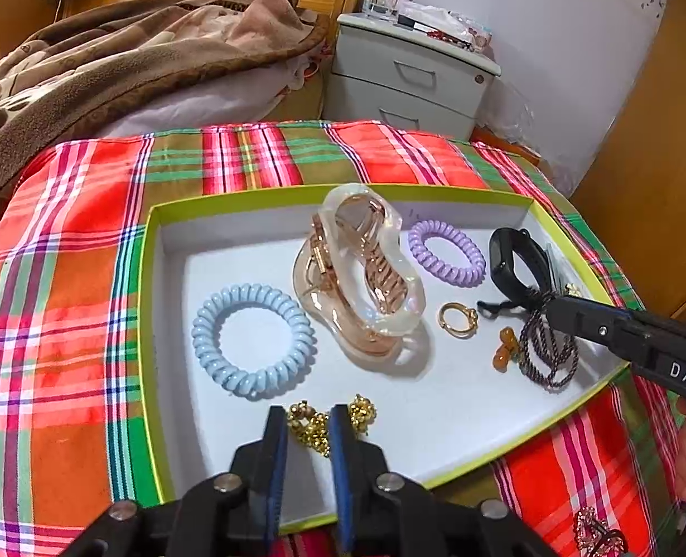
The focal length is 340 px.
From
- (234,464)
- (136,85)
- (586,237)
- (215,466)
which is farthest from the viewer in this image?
(136,85)

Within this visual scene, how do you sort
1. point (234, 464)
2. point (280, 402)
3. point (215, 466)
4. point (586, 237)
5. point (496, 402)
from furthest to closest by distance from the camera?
point (586, 237), point (496, 402), point (280, 402), point (215, 466), point (234, 464)

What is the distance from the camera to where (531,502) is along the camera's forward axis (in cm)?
12.4

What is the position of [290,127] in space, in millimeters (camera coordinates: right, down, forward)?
(-44, -139, 290)

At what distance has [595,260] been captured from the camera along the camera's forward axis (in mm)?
286

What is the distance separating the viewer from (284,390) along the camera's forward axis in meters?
0.137

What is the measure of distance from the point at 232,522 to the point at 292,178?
0.211m

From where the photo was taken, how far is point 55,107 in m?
0.260

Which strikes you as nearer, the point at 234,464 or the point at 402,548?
the point at 402,548

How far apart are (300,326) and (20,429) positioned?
0.474 ft

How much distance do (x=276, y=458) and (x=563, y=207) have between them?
415mm

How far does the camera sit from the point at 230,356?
0.142 metres

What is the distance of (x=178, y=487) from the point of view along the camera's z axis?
3.50 inches

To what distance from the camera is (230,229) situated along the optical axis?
0.591 feet

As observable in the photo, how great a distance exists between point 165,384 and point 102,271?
0.286 feet

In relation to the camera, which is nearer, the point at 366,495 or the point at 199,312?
the point at 366,495

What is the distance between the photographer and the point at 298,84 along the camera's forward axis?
0.721 meters

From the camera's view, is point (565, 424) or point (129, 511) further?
point (565, 424)

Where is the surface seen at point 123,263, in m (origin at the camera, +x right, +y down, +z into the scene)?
(-0.120, -0.012, 0.162)

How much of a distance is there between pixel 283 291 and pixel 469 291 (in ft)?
0.370

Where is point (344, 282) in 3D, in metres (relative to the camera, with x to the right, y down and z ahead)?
(0.001, 0.002, 0.138)

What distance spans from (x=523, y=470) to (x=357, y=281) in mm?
125

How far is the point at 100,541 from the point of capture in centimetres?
4.0
